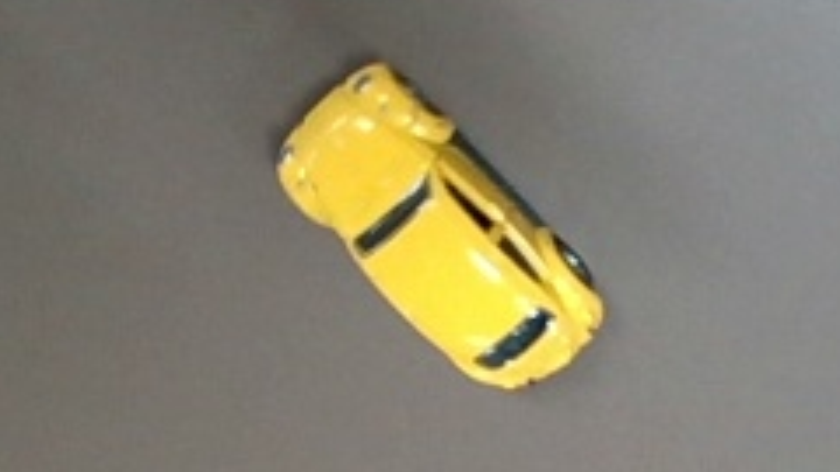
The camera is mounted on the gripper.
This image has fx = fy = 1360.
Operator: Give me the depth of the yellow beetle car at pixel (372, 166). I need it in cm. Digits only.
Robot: 35.7
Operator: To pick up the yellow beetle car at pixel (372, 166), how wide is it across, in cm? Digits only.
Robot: 4.3
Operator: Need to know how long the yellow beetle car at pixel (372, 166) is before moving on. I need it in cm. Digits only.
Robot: 9.7
